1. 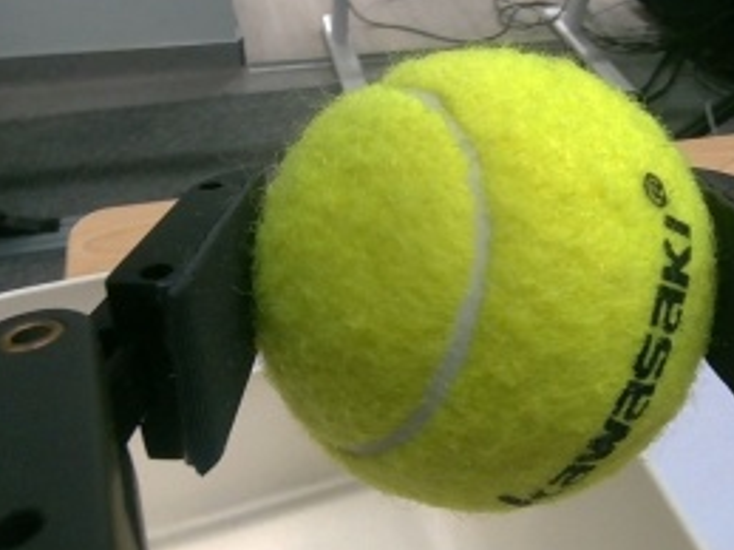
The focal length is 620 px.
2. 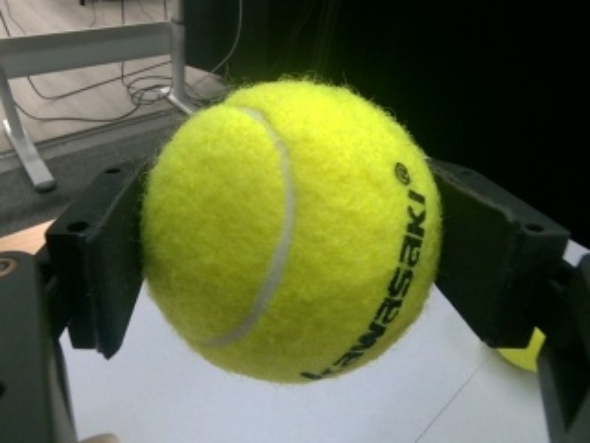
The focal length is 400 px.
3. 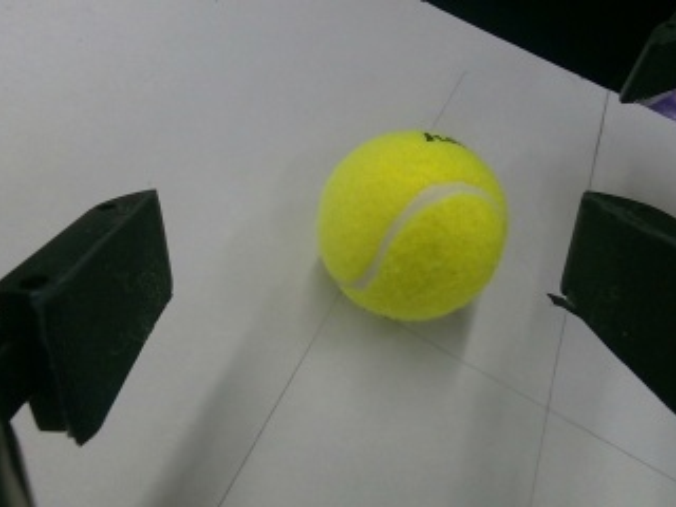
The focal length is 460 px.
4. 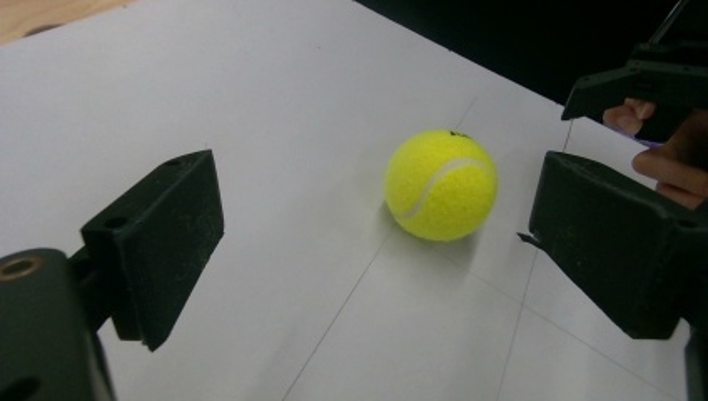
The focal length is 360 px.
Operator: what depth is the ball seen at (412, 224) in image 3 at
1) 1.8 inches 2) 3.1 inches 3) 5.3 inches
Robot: 3
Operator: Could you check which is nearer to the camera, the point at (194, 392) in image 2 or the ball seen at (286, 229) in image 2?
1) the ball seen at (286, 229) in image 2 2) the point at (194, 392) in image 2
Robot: 1
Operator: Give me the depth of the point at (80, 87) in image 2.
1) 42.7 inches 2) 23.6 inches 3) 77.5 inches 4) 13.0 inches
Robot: 3
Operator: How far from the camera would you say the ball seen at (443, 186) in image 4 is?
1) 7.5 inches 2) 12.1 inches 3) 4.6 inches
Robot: 1
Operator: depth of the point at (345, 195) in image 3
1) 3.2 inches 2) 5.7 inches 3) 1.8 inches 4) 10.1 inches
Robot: 2
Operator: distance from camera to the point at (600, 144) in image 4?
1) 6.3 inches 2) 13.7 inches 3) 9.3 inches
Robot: 2
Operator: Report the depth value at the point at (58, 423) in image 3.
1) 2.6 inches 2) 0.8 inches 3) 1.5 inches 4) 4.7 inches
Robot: 1
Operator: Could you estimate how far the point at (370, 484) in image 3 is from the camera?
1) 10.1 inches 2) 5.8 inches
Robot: 2
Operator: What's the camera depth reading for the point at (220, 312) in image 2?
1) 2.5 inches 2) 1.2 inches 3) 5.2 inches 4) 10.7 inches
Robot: 1
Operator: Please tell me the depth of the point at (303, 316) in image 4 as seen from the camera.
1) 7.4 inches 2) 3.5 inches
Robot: 1
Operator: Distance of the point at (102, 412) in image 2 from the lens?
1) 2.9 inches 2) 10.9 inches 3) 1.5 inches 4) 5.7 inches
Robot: 2
